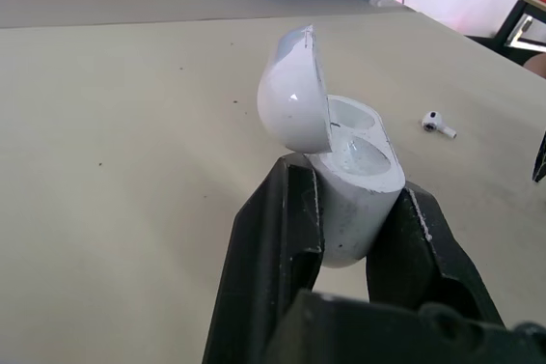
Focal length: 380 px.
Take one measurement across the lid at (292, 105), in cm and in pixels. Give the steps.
True size ≈ 2.3 cm
Opposite edges: (280, 38), (301, 152)
Size in pixels = √((301 − 280)² + (152 − 38)²) = 116 px
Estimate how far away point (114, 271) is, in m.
0.14
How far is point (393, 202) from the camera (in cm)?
7.6
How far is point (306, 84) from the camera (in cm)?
6.3
